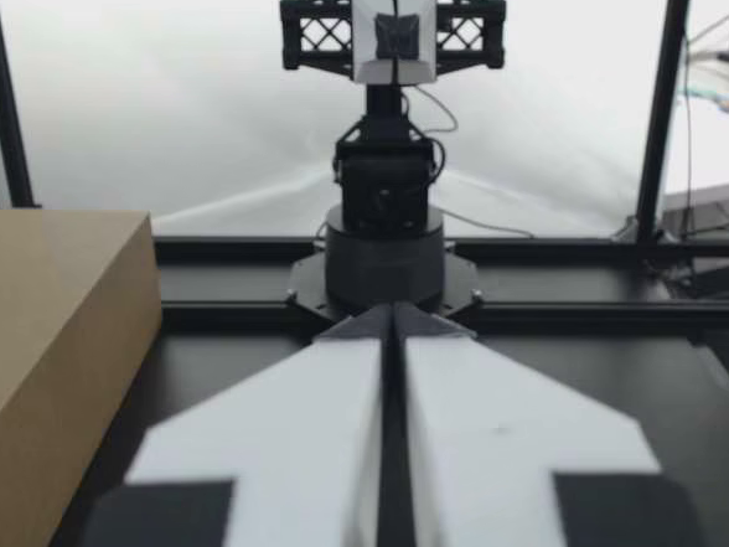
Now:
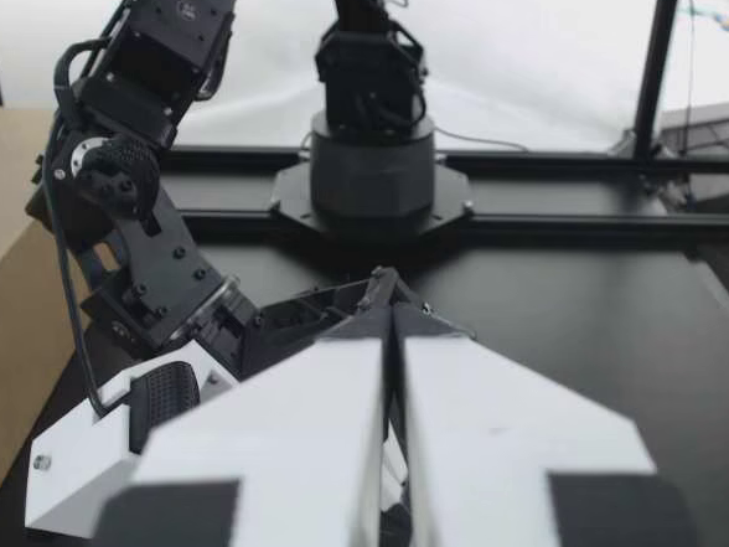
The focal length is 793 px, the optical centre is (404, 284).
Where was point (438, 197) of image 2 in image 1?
[448, 286]
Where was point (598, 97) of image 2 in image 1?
[601, 184]
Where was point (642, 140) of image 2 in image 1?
[645, 227]
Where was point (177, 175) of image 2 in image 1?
[196, 266]
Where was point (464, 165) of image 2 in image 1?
[472, 253]
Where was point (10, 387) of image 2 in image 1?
[39, 486]
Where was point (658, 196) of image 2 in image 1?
[663, 281]
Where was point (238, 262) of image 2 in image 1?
[256, 352]
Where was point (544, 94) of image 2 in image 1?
[549, 182]
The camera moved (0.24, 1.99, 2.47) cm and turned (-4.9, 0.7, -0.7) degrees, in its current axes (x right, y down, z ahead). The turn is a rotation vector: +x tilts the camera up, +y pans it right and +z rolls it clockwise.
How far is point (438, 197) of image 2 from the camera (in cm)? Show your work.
Match in image 1: (448, 286)
Lens distortion: small
Corrected for the turn = (448, 286) rotated by (4.9, -0.7, 0.7) degrees = (439, 219)
Parallax in y = 219 − 197 = 22 px
Pixels from centre = 219 − 284 = -65 px
Depth = (focal length × move down − pixels from centre × move ahead) / parallax = (793 × 1.99 − (-65) × 2.47) / 22 = (1578.07 − (-160.55)) / 22 = 1738.62 / 22 = 79.0 cm
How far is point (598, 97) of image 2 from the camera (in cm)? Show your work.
Match in image 1: (601, 184)
Lens distortion: small
Corrected for the turn = (601, 184) rotated by (4.9, -0.7, 0.7) degrees = (595, 117)
Parallax in y = 117 − 97 = 20 px
Pixels from centre = 117 − 284 = -167 px
Depth = (focal length × move down − pixels from centre × move ahead) / parallax = (793 × 1.99 − (-167) × 2.47) / 20 = (1578.07 − (-412.49)) / 20 = 1990.56 / 20 = 99.5 cm
